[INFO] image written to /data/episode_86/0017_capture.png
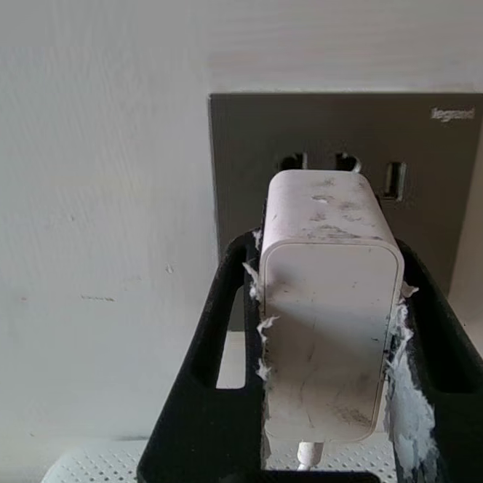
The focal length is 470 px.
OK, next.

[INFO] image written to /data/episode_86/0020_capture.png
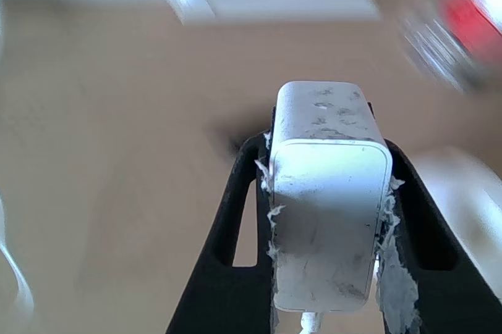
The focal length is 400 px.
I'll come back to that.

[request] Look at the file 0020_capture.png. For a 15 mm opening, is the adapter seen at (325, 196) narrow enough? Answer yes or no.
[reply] no
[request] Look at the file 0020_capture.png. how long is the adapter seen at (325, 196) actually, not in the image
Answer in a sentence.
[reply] That's around 71 mm.
